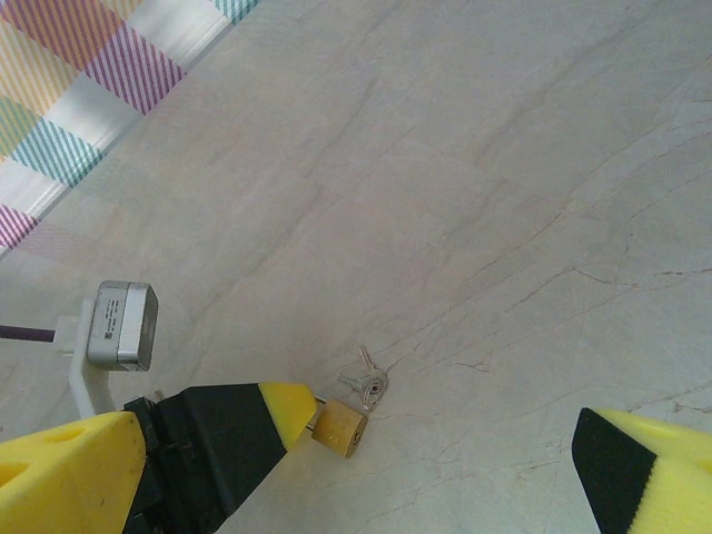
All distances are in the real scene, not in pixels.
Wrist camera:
As the crow flies, pixel column 520, row 138 to pixel column 636, row 217 is 79 mm.
distance from pixel column 649, row 308 to pixel column 583, row 429 is roughly 127 mm
The segment joining pixel column 312, row 466 and pixel column 371, row 162 has a length of 202 mm.
The scene depth at pixel column 371, row 162 is 311 mm.
Measured from the camera, the farther of pixel column 312, row 466 and pixel column 119, row 87 is pixel column 119, row 87.
